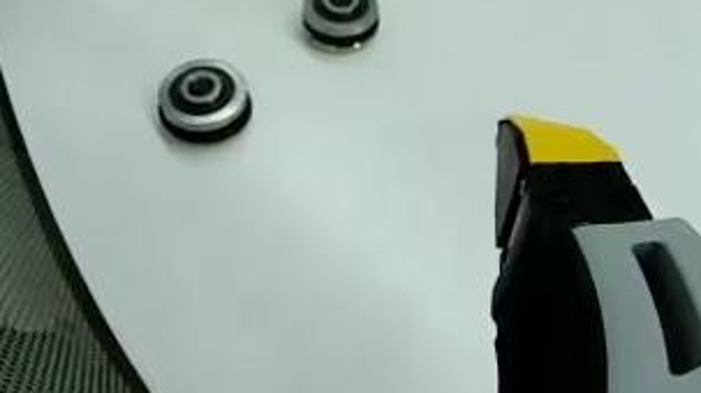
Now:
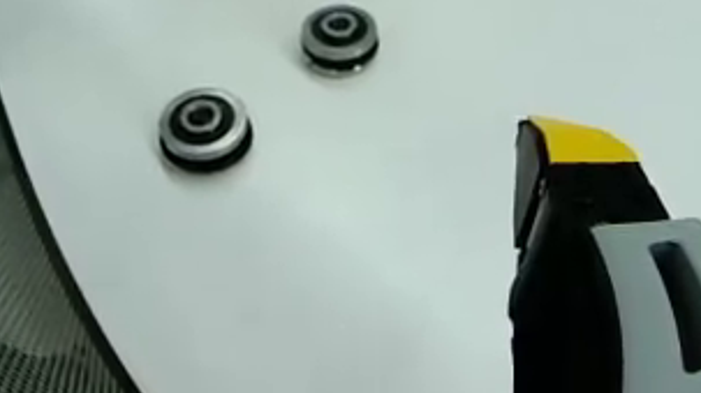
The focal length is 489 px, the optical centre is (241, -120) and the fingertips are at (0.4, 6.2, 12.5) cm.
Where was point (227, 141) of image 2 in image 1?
[226, 113]
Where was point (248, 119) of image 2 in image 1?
[248, 92]
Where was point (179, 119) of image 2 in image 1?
[179, 89]
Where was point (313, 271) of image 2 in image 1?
[309, 249]
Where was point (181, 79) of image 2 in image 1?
[182, 50]
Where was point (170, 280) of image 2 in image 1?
[165, 254]
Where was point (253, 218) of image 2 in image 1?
[249, 195]
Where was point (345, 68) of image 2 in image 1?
[345, 44]
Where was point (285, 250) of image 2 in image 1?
[282, 227]
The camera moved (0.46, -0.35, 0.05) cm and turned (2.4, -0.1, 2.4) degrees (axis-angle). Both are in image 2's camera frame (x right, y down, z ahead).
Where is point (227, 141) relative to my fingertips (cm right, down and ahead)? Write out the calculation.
Same point in image 1: (226, 113)
Lens distortion: too large to triangulate
Depth: about 19.7 cm
Right of the camera: about -0.6 cm
Down from the camera: about 11.7 cm
Offset = (right, down, depth) - fingertips = (-0.6, 11.7, 19.7) - (0.4, 6.2, 12.5) = (-1.0, 5.5, 7.2) cm
Would the fingertips close on that exact spot? no
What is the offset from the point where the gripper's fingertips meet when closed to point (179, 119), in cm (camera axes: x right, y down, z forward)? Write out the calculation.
Same point in image 1: (179, 89)
Lens distortion: too large to triangulate
Depth: about 20.8 cm
Right of the camera: about -2.9 cm
Down from the camera: about 11.1 cm
Offset = (right, down, depth) - fingertips = (-2.9, 11.1, 20.8) - (0.4, 6.2, 12.5) = (-3.3, 4.9, 8.3) cm
Would the fingertips close on that exact spot? no
